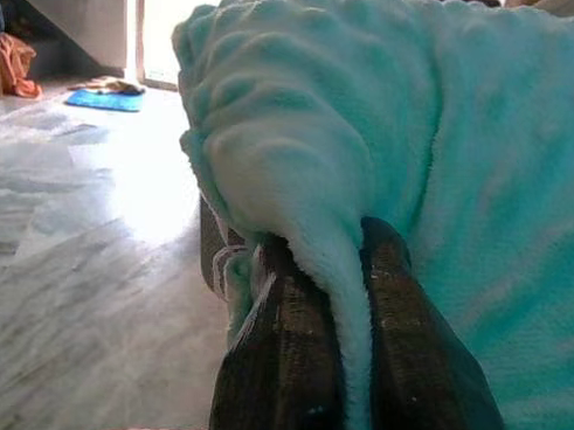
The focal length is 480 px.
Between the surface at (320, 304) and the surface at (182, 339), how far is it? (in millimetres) About 1016 millimetres, straight-line.
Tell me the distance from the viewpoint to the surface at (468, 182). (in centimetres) The depth is 11.2 centimetres.
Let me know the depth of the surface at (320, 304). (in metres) I'd say 0.066 metres.
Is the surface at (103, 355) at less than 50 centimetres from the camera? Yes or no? No
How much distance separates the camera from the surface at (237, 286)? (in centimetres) I'd say 10.4 centimetres.
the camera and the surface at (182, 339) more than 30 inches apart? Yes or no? Yes
